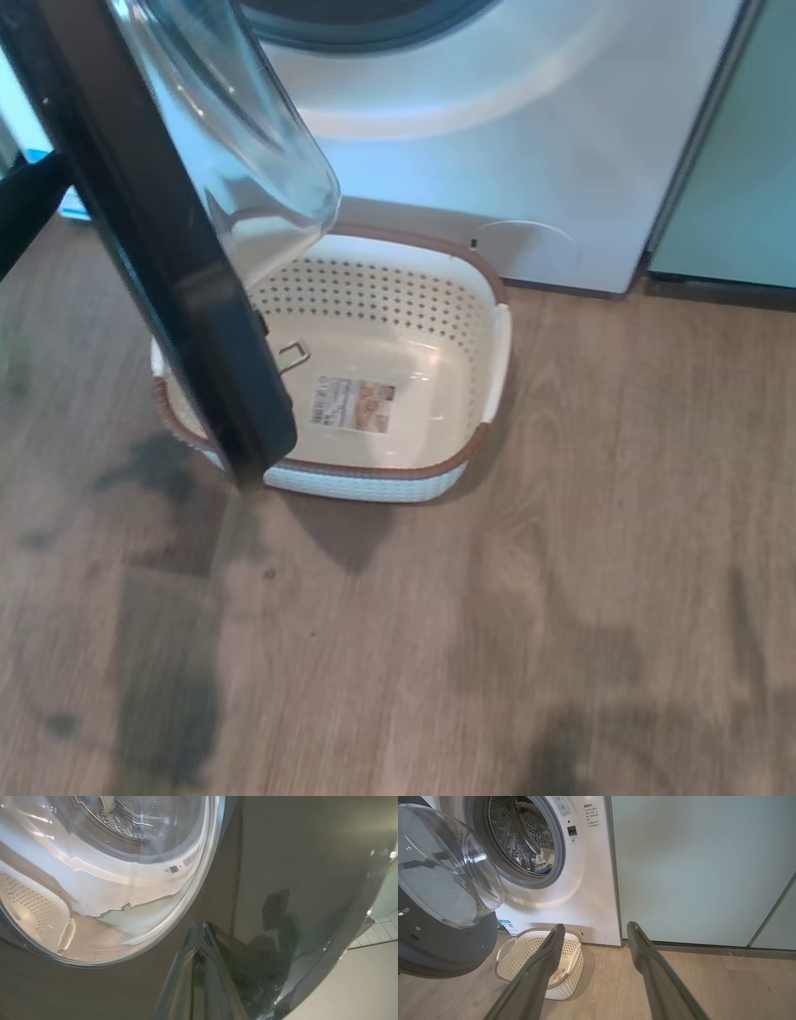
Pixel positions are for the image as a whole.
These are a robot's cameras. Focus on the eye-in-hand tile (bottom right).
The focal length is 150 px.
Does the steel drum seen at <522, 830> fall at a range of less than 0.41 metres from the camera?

No.

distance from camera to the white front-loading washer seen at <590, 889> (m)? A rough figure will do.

0.49 metres.

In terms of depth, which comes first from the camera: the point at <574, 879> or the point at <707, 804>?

The point at <707, 804>.

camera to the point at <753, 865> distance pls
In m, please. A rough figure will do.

0.33 metres.

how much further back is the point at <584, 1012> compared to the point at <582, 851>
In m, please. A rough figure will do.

0.07 metres.

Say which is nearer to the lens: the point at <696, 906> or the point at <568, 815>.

The point at <568, 815>.

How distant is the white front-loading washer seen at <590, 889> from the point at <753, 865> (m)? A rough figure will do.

0.41 metres.

